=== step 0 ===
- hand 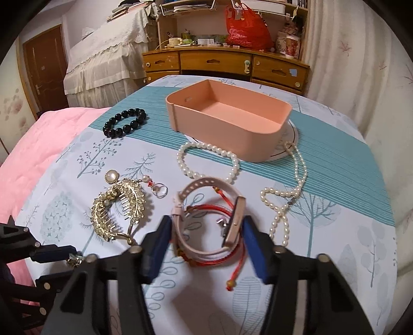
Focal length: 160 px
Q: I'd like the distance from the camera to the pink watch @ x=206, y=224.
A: about 14.4cm
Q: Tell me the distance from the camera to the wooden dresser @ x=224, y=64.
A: about 80.4cm
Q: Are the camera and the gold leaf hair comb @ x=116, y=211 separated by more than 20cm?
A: nope
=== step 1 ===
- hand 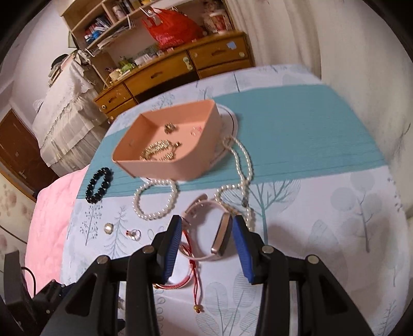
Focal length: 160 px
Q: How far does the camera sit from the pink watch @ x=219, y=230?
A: about 14.0cm
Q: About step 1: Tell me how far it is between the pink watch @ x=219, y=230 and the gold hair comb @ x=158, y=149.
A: about 19.6cm
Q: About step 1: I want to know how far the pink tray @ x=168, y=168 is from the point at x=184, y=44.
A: about 107.7cm
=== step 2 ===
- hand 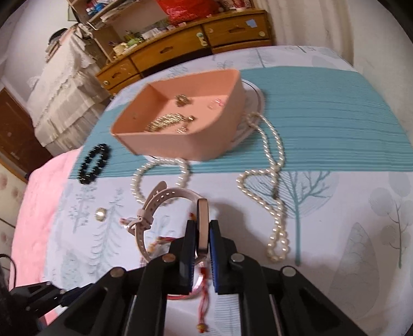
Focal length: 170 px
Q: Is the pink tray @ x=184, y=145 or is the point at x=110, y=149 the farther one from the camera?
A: the point at x=110, y=149
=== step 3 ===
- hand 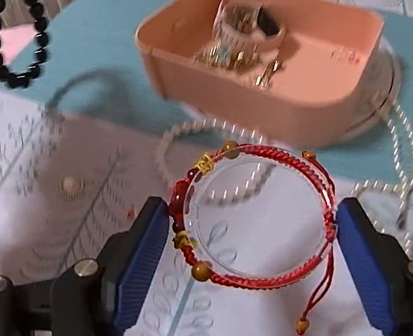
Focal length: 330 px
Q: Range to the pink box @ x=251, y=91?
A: about 19.3cm
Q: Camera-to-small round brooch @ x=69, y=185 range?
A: about 22.8cm
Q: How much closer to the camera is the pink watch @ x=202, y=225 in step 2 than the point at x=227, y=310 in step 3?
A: 5.9cm
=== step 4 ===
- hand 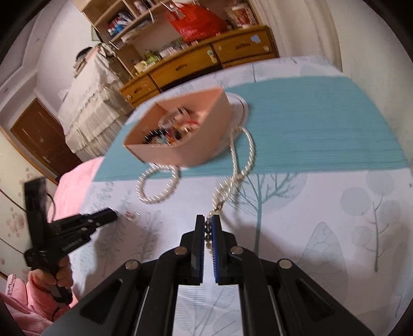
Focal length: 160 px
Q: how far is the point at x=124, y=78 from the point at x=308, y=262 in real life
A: about 164.8cm
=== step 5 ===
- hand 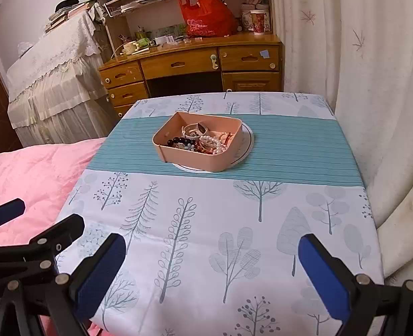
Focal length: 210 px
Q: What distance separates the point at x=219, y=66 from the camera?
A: about 107.2cm
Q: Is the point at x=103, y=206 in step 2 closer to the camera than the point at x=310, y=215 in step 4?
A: nope
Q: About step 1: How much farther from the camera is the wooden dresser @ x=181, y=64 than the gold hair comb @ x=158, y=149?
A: about 49.9cm
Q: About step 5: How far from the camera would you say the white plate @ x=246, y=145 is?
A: about 44.4cm
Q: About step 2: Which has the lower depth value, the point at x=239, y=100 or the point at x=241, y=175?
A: the point at x=241, y=175
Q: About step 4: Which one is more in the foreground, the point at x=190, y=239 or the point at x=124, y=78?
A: the point at x=190, y=239
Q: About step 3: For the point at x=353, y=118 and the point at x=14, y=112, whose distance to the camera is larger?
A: the point at x=14, y=112
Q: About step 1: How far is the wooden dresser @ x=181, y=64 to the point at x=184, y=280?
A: about 102.7cm
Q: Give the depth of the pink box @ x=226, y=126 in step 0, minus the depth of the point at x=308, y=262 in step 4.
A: 7.7cm
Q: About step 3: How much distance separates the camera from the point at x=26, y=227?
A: about 21.4cm
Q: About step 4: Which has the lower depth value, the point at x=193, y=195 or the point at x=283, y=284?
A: the point at x=283, y=284
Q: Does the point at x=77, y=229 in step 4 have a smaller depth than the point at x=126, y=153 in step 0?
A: yep
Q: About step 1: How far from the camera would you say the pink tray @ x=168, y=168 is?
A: about 19.6cm
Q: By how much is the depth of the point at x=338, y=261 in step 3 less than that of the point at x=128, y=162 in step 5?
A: 30.8cm
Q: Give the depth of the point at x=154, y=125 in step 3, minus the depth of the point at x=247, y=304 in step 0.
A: 15.4cm
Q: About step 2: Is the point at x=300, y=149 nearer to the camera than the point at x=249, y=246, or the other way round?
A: the point at x=249, y=246
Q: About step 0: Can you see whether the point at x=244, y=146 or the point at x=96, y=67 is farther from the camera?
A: the point at x=96, y=67
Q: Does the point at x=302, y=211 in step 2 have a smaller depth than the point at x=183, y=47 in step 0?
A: yep
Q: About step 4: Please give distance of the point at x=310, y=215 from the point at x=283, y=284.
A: about 9.0cm
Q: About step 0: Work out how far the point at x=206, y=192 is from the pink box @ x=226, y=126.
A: about 7.8cm
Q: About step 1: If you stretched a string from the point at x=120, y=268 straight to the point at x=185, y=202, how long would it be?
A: about 13.9cm
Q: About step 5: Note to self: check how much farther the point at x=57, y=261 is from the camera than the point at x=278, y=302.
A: about 8.7cm
